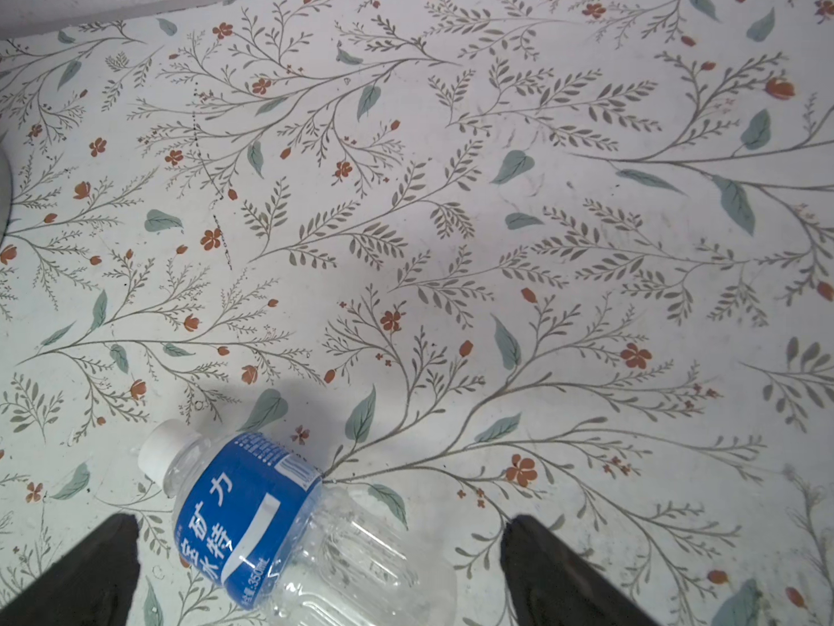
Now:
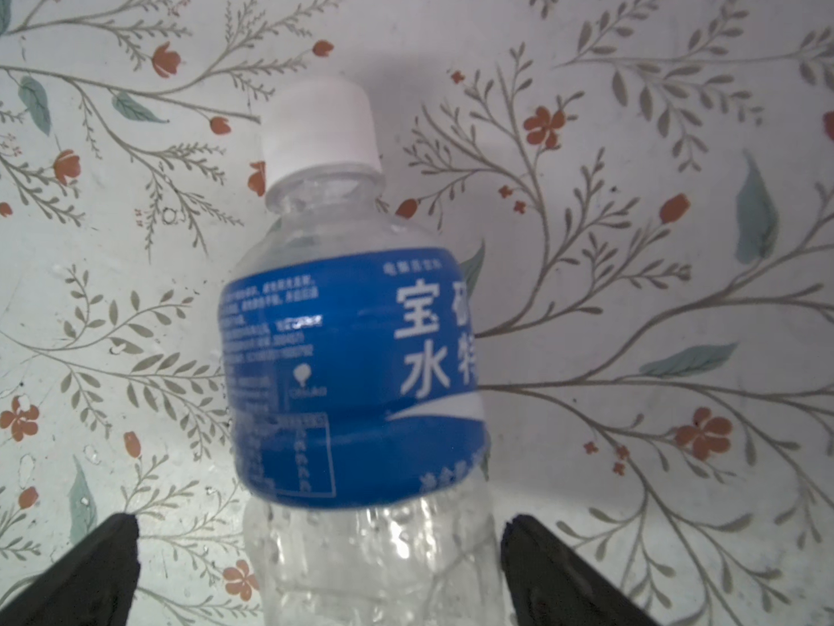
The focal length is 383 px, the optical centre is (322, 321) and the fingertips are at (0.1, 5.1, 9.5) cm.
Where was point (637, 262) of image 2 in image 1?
[455, 379]
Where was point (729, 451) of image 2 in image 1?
[538, 477]
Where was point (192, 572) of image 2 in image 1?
out of view
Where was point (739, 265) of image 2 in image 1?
[507, 370]
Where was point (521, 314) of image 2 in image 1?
[403, 421]
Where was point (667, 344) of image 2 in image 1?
[485, 421]
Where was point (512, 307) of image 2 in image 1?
[397, 419]
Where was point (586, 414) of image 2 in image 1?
[453, 473]
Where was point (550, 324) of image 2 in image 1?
[420, 424]
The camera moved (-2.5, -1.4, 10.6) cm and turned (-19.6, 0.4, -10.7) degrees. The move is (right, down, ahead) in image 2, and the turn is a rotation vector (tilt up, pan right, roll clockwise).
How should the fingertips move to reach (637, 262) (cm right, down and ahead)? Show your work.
Match in image 1: (455, 379)
Lens distortion: small
Corrected for the turn = (455, 379) rotated by (19.6, -0.4, 10.7) degrees = (451, 271)
Parallax in x = 451 - 637 = -186 px
Pixels from centre = 451 - 322 = 129 px
Depth = (focal length × move right - pixels from centre × move ahead) / parallax = (383 × (-2.5) - 129 × 10.6) / (-186) = (-957.5 - 1367.4) / (-186) = -2324.9 / (-186) = 12.5 cm
Right of the camera = (x - centre x) × depth / focal length = (637 - 322) × 12.5 / 383 = 10.3 cm
Down from the camera = (y - centre y) × depth / focal length = (262 - 321) × 12.5 / 383 = -1.9 cm
Offset = (right, down, depth) - fingertips = (10.3, -1.9, 12.5) - (0.1, 5.1, 9.5) = (10.2, -7.0, 3.0) cm
Between the fingers? no
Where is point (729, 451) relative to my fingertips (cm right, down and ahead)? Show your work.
Match in image 1: (538, 477)
Lens distortion: small
Corrected for the turn = (538, 477) rotated by (19.6, -0.4, 10.7) degrees = (498, 371)
Parallax in x = 498 - 729 = -231 px
Pixels from centre = 498 - 322 = 176 px
Depth = (focal length × move right - pixels from centre × move ahead) / parallax = (383 × (-2.5) - 176 × 10.6) / (-231) = (-957.5 - 1865.6) / (-231) = -2823.1 / (-231) = 12.2 cm
Right of the camera ≈ 13.0 cm
Down from the camera ≈ 3.9 cm
Offset = (right, down, depth) - fingertips = (13.0, 3.9, 12.2) - (0.1, 5.1, 9.5) = (12.9, -1.2, 2.7) cm
Between the fingers? no
